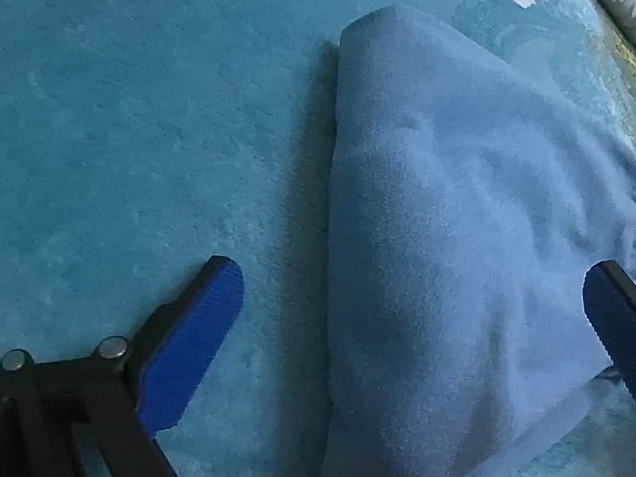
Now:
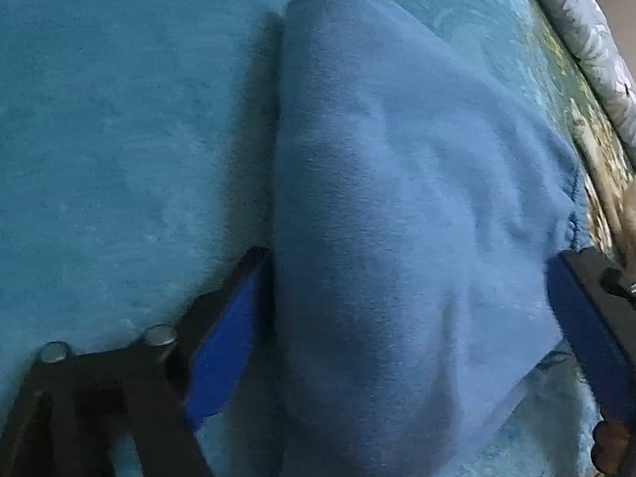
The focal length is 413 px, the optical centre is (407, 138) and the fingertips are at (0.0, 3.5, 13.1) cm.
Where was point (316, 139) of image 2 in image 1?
[366, 152]
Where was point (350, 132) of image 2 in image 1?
[398, 145]
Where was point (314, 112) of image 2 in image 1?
[364, 129]
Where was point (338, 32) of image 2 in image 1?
[387, 55]
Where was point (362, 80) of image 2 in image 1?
[411, 97]
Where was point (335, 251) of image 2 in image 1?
[379, 251]
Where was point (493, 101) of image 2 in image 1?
[549, 112]
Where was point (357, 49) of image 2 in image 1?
[406, 70]
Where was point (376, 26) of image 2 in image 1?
[425, 47]
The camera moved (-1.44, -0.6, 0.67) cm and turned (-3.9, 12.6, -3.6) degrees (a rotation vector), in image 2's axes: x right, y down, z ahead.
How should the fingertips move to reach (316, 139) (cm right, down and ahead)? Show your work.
In image 1: (366, 152)
Lens distortion: small
Corrected for the turn = (366, 152) rotated by (3.9, -12.6, 3.6) degrees = (271, 118)
Disparity in x = 271 - 316 = -45 px
Pixels from centre = 271 - 407 = -136 px
Depth = (focal length * move right - pixels from centre * move ahead) / disparity = (413 * (-1.44) - (-136) * 0.67) / (-45) = (-594.72 - (-91.12)) / (-45) = -503.6 / (-45) = 11.2 cm
Right of the camera = (x - centre x) * depth / focal length = (316 - 407) * 11.2 / 413 = -2.5 cm
Down from the camera = (y - centre y) * depth / focal length = (139 - 138) * 11.2 / 413 = 0.0 cm
Offset = (right, down, depth) - fingertips = (-2.5, 0.0, 11.2) - (0.0, 3.5, 13.1) = (-2.5, -3.5, -1.9) cm
Between the fingers? no
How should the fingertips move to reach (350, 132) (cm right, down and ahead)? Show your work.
In image 1: (398, 145)
Lens distortion: small
Corrected for the turn = (398, 145) rotated by (3.9, -12.6, 3.6) degrees = (306, 113)
Disparity in x = 306 - 350 = -44 px
Pixels from centre = 306 - 407 = -101 px
Depth = (focal length * move right - pixels from centre * move ahead) / disparity = (413 * (-1.44) - (-101) * 0.67) / (-44) = (-594.72 - (-67.67)) / (-44) = -527.05 / (-44) = 12.0 cm
Right of the camera = (x - centre x) * depth / focal length = (350 - 407) * 12.0 / 413 = -1.7 cm
Down from the camera = (y - centre y) * depth / focal length = (132 - 138) * 12.0 / 413 = -0.2 cm
Offset = (right, down, depth) - fingertips = (-1.7, -0.2, 12.0) - (0.0, 3.5, 13.1) = (-1.7, -3.7, -1.1) cm
Between the fingers? no
